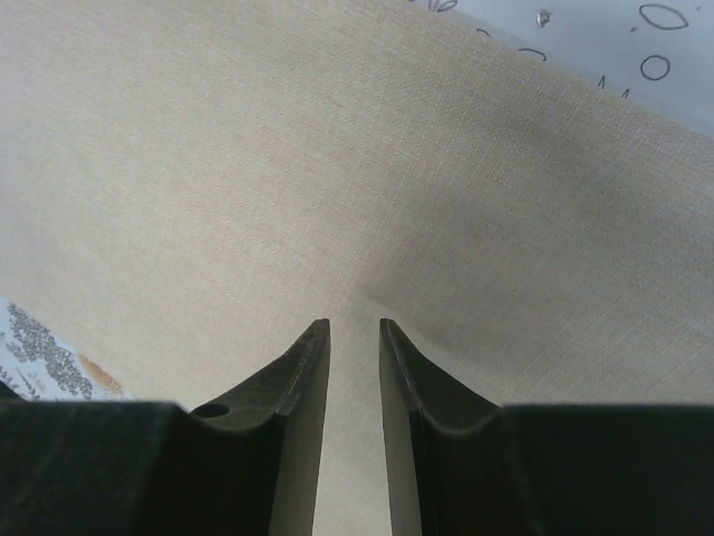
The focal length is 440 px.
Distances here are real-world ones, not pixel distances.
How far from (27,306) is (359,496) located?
24.8 cm

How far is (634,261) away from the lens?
12.9 centimetres

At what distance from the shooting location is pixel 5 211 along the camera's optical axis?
257mm

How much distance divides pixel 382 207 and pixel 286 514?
107 millimetres

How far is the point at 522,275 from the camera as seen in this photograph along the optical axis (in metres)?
0.144

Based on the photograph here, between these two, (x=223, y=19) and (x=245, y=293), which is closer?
(x=223, y=19)

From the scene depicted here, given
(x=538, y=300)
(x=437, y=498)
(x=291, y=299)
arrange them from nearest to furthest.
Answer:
(x=437, y=498) → (x=538, y=300) → (x=291, y=299)

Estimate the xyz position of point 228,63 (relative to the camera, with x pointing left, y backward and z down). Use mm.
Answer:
(47, -159, -77)

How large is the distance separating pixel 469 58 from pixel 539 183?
4.2 cm

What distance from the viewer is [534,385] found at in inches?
6.20

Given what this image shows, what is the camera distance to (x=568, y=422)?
33 millimetres

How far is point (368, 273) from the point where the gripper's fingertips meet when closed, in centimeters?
2.8

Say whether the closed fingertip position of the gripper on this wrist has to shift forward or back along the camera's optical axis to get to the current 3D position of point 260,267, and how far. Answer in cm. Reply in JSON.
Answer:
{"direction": "forward", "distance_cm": 4.1}

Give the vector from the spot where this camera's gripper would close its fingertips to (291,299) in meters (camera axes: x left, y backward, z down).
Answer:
(0.027, -0.040, -0.008)

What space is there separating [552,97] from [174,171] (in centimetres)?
15.0

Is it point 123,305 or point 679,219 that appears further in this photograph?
point 123,305

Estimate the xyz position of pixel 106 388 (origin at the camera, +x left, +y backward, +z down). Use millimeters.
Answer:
(167, -289, 77)

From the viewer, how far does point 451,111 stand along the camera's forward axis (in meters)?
0.134

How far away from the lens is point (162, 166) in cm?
19.2

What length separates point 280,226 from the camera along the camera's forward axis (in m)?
0.177

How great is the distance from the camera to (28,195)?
9.50 inches

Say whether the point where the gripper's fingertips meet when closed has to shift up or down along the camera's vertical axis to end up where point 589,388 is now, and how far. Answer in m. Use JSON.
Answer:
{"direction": "down", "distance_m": 0.020}

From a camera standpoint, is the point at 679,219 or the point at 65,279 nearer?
the point at 679,219

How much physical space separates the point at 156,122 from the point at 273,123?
0.194 feet

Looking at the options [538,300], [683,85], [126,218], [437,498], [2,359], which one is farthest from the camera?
[2,359]

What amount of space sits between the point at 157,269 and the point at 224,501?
7.56 inches

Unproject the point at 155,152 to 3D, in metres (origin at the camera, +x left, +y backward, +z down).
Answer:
(0.088, -0.190, -0.053)
